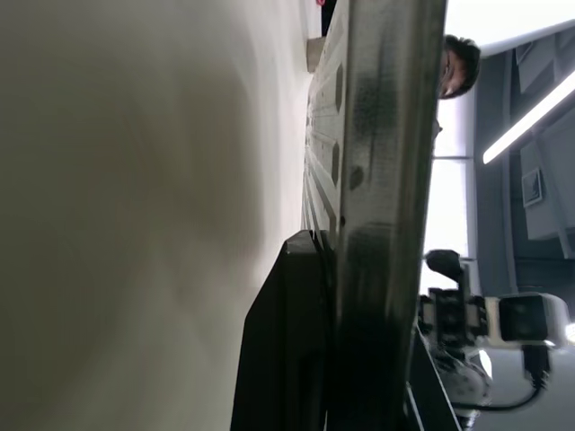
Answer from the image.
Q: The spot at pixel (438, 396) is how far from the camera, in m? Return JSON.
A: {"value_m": 0.064}
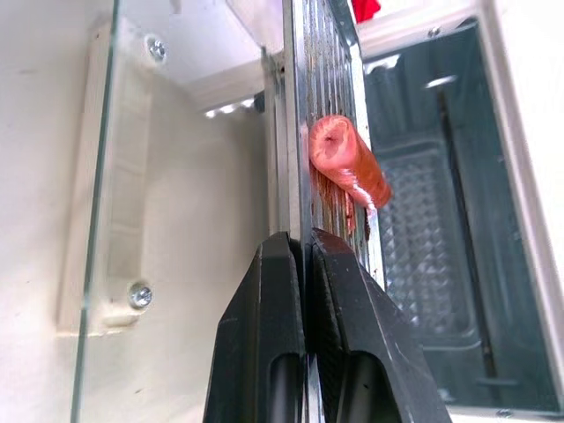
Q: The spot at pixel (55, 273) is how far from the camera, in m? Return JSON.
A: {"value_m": 0.141}
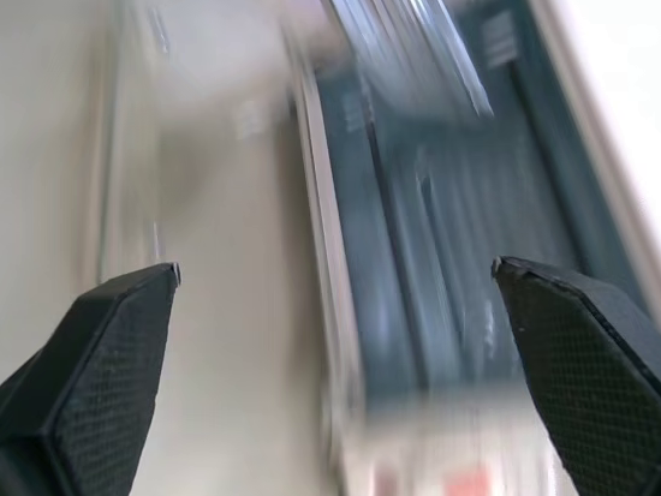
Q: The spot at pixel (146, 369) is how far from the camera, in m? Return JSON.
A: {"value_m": 0.081}
